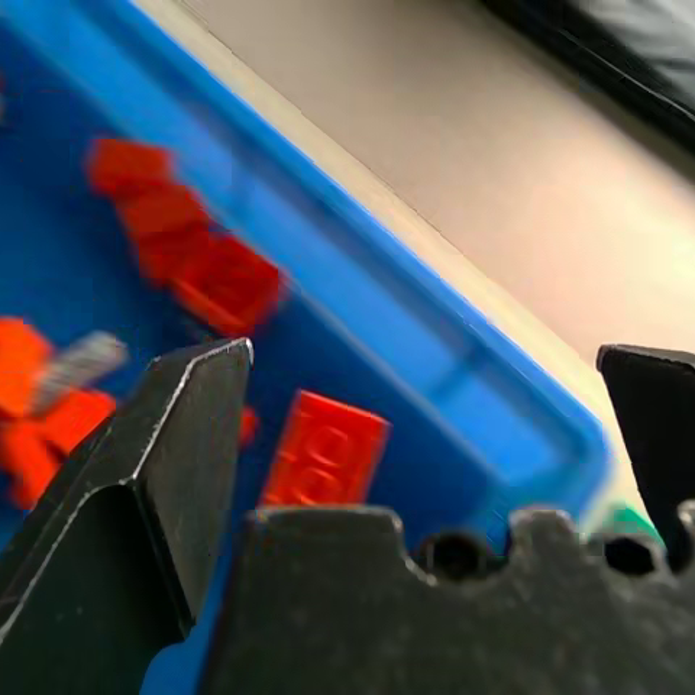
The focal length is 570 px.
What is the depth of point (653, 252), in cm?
26.8
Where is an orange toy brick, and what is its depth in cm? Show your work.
Location: (330, 448)
Edges: (278, 446), (370, 476)
Span in pixels = √((370 − 278)² + (476 − 446)²) = 97 px
Real span ≈ 3.0 cm
Distance = focal length × real span ÷ span in pixels = 570 × 3.0 ÷ 97 = 17.6 cm
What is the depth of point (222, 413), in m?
0.09
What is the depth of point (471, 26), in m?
0.32
